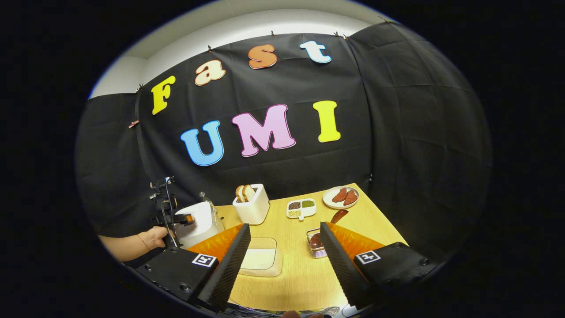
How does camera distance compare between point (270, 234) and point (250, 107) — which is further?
point (250, 107)

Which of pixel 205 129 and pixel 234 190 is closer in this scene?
pixel 205 129

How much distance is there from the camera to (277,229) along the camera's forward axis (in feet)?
2.001

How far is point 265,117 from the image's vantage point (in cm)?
84.5

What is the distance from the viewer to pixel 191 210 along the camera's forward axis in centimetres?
60.2

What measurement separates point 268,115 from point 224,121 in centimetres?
28.7

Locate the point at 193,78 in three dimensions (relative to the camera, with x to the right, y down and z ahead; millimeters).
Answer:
(-656, -689, 700)

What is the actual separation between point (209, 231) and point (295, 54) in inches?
49.55

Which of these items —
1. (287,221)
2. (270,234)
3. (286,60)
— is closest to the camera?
(270,234)

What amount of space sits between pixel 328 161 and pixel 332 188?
240 millimetres

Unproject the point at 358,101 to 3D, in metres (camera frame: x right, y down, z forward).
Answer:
(0.547, -0.493, 0.834)

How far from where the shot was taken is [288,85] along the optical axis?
797 mm

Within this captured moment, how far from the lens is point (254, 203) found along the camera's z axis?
63.8 cm

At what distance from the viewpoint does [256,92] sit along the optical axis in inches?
31.33

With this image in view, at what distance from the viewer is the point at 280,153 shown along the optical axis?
0.913m

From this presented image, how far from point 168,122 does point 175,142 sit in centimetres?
18.5

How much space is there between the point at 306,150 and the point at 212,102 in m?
0.738

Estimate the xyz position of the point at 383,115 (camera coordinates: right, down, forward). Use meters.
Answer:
(0.703, -0.365, 0.759)

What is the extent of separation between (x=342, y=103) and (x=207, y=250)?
104.0 centimetres

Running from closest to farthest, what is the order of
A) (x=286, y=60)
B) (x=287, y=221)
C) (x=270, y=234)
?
(x=270, y=234) → (x=287, y=221) → (x=286, y=60)

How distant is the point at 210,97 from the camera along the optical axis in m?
0.775

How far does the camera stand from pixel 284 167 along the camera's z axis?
939mm

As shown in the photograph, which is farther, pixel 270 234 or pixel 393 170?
pixel 393 170
